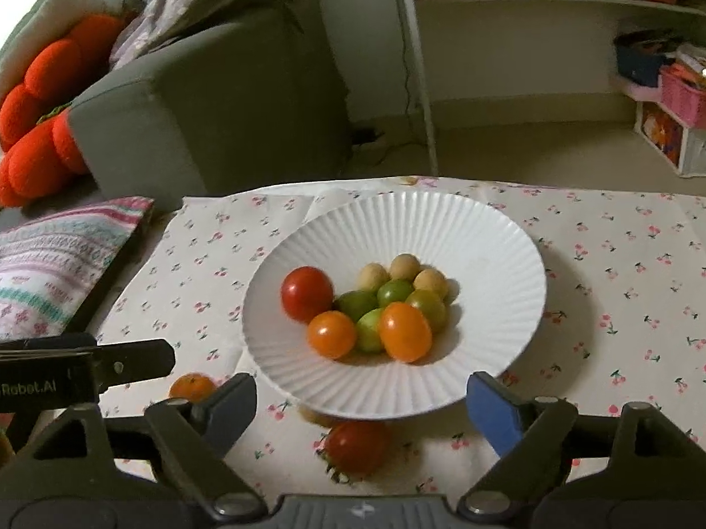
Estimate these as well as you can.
Along the viewing direction, how far away is the patterned cushion? Report lengths in mm. A rough figure will do. 388
width of the loose red tomato? Report lengths in mm. A rough figure will do. 38
Q: distance between the loose red tomato near (358, 447) and the patterned cushion near (34, 264)? Report lengths in mm. A rough figure will do. 431
How far does the camera sit from the white ribbed plate? Report lengths in mm. A rough figure will do. 308
